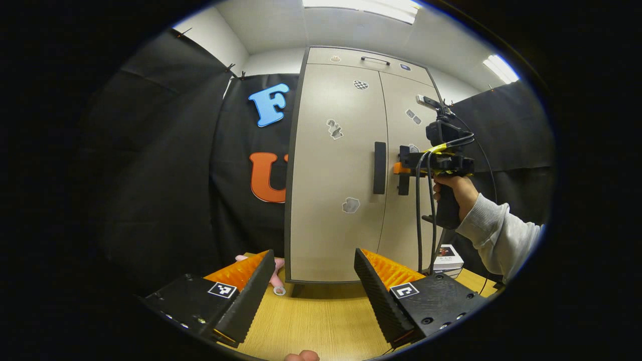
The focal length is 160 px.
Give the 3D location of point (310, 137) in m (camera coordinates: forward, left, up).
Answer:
(0.390, 0.024, 0.131)

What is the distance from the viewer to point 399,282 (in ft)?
0.248

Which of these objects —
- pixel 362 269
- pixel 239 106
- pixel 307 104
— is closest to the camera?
pixel 362 269

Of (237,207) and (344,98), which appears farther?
(237,207)

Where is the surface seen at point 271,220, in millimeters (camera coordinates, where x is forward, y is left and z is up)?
(830, 269, -237)

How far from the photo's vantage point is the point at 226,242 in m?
0.786

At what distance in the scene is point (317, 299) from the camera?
444 mm

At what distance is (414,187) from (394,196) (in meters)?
0.073

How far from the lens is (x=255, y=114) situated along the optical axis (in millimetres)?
810

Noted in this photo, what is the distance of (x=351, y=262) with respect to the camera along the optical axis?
414 mm

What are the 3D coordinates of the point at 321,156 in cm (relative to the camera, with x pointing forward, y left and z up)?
(39.4, -0.3, 7.6)

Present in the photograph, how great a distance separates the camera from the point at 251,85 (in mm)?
807

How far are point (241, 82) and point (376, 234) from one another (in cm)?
122.5

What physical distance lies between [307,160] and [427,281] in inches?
14.48

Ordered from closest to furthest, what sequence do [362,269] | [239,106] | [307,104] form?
[362,269]
[307,104]
[239,106]

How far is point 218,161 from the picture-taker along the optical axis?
2.449 feet

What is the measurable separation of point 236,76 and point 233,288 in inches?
49.34

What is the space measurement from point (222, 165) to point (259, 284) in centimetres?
84.6

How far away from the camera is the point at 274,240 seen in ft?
2.765

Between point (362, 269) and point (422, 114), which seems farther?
point (422, 114)

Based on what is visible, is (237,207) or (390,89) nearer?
(390,89)

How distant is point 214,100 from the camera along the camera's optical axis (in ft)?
2.033

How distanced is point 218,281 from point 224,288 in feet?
0.061
